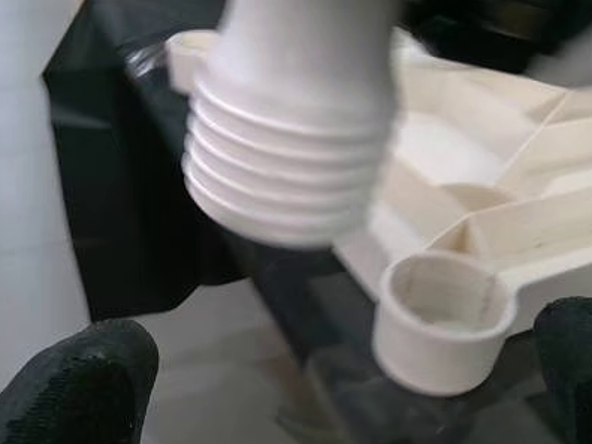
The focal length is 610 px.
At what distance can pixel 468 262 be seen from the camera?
25.9 cm

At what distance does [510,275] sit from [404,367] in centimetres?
7.2

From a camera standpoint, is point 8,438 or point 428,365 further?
point 428,365

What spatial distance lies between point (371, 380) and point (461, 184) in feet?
0.417

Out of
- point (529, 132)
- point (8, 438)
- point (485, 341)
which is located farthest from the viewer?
point (529, 132)

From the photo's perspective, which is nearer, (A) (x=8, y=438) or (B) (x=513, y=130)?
(A) (x=8, y=438)

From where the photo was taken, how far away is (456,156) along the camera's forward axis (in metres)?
0.387

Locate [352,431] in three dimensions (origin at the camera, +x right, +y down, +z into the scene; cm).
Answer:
(2.3, 8.4, 23.7)

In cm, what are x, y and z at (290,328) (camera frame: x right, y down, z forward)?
(-0.2, 5.0, 28.3)

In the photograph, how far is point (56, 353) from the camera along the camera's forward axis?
82mm

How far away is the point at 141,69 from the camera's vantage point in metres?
0.528

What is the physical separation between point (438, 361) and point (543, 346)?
145 millimetres

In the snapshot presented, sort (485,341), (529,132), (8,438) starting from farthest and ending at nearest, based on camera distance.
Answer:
(529,132), (485,341), (8,438)

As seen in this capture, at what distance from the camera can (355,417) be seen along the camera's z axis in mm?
241

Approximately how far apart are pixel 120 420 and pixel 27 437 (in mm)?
16

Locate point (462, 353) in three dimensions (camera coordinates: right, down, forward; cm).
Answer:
(6.4, 5.1, 22.9)

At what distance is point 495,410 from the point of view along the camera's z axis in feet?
0.803

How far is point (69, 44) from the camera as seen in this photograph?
72.0 cm

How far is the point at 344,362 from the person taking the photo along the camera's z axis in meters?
0.265

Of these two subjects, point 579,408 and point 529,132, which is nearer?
point 579,408

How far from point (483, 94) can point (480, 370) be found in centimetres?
26.6

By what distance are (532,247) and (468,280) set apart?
0.047 m

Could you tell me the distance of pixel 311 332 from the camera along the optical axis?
280mm
